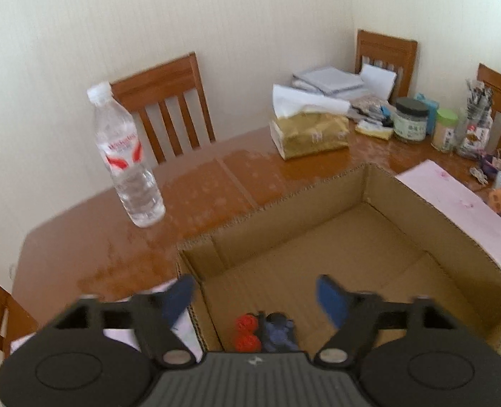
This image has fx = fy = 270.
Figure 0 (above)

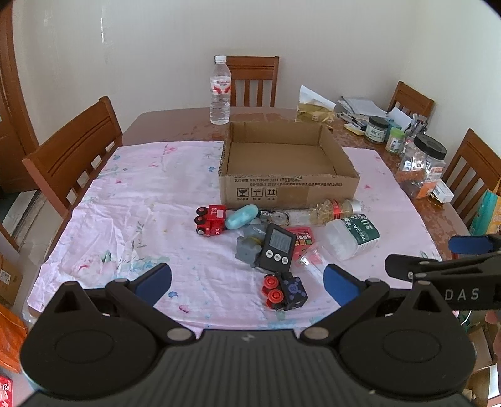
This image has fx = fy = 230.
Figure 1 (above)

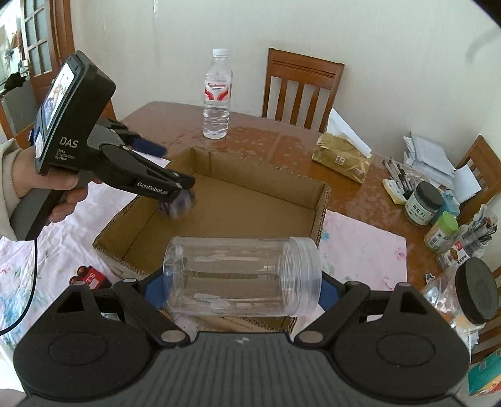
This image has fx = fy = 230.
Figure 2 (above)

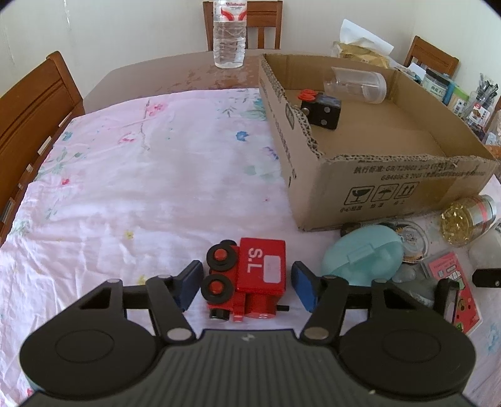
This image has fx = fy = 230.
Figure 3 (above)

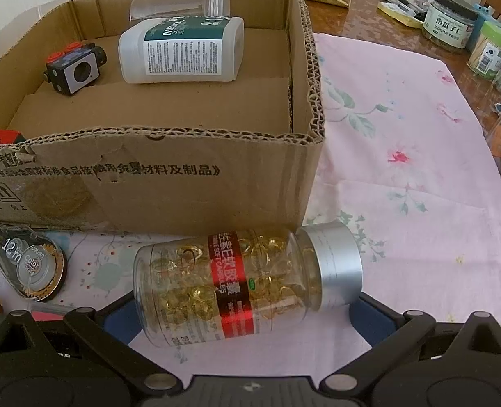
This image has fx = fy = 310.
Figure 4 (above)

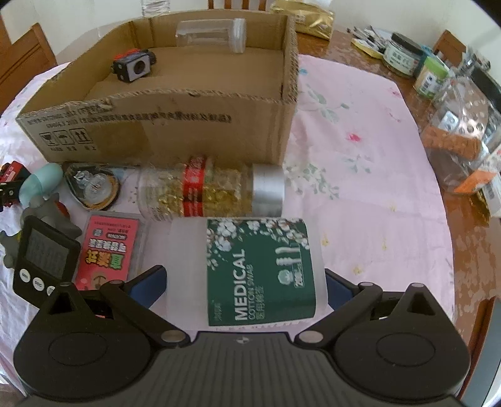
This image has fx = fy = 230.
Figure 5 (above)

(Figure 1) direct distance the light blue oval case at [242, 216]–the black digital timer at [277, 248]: 7.5 cm
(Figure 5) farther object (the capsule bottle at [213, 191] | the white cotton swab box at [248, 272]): the capsule bottle
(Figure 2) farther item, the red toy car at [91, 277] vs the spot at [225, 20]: the spot at [225, 20]
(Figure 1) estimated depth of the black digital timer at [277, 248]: 33.1 cm
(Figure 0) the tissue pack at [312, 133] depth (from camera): 43.5 cm
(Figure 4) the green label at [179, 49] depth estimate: 18.1 cm
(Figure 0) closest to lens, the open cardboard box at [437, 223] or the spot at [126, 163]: the open cardboard box at [437, 223]
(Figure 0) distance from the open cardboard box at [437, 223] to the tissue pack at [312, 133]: 26.7 cm
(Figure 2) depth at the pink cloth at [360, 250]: 35.5 cm
